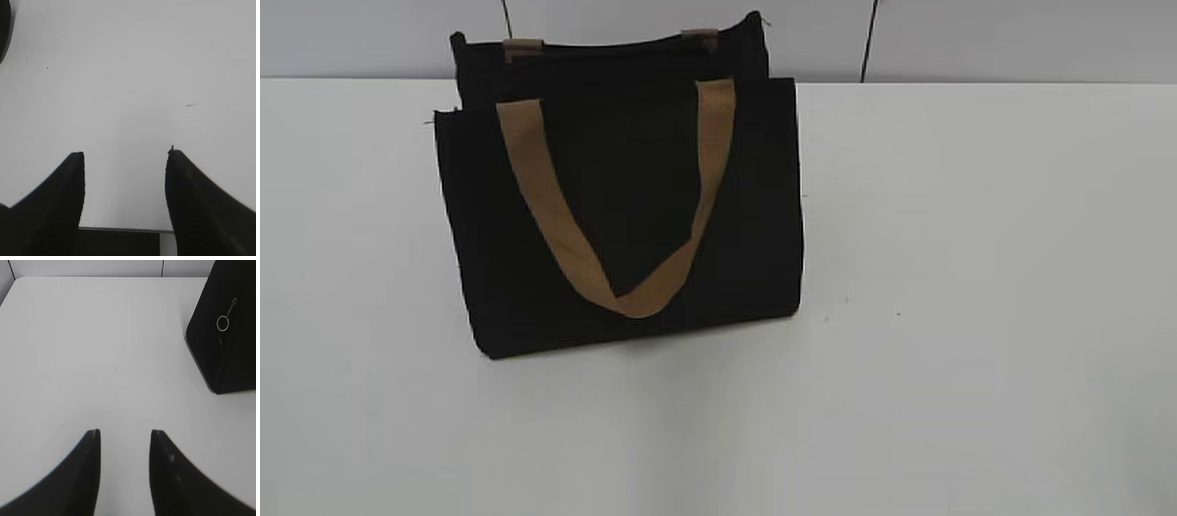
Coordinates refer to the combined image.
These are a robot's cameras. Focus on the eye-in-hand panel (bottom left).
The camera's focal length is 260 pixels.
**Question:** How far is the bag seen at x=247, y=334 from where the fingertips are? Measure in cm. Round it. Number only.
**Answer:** 26

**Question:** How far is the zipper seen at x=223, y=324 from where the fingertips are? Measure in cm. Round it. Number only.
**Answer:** 28

